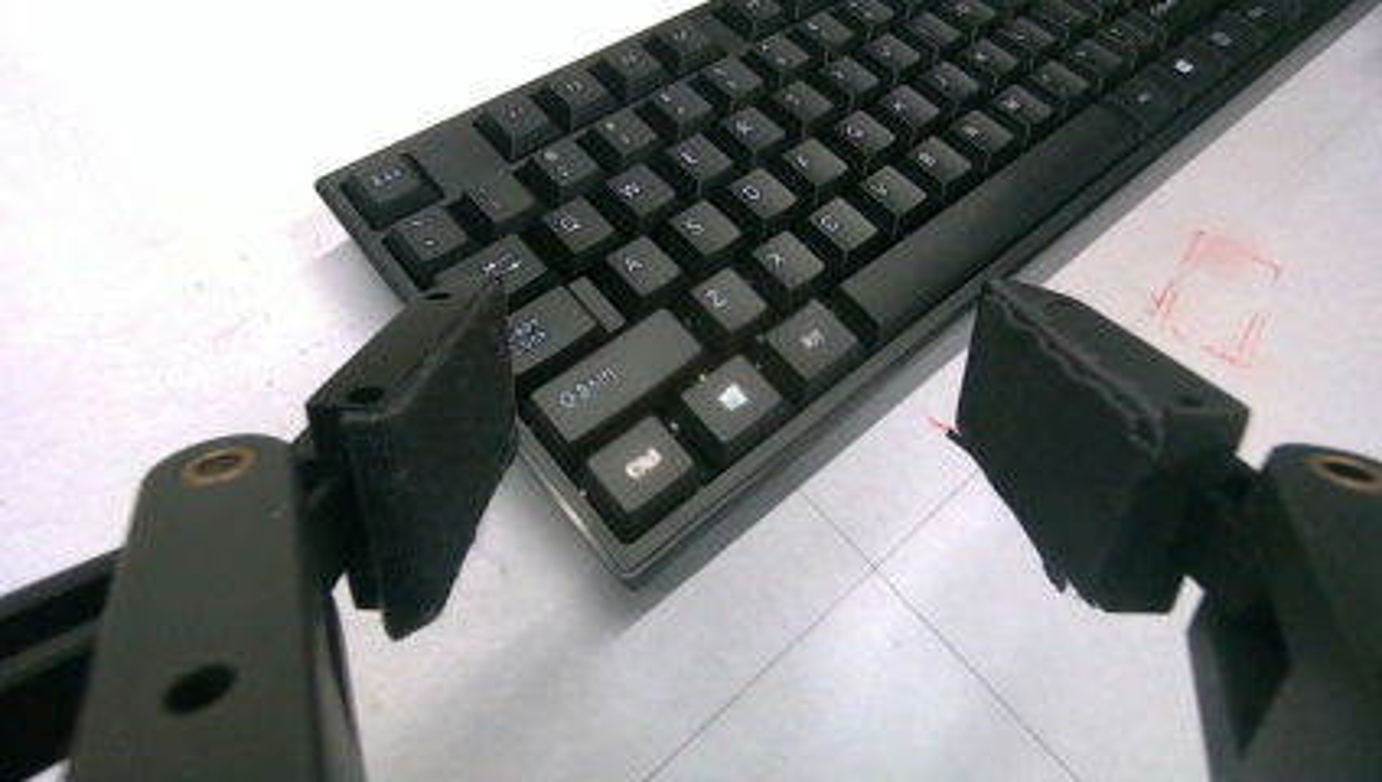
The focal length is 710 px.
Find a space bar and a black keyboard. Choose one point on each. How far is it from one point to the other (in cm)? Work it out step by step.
Space bar: at (901, 285), depth ≈ 16.7 cm
Black keyboard: at (744, 200), depth ≈ 17.4 cm
Gap across the image ≈ 4.2 cm
Depth gap = 17.4 − 16.7 = 0.7 cm
Straight-line distance = √(gap across the image² + depth gap²) = √(4.2² + 0.7²) = 4.3 cm
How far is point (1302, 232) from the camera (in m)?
0.208
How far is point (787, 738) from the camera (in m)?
0.131
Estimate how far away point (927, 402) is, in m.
0.171
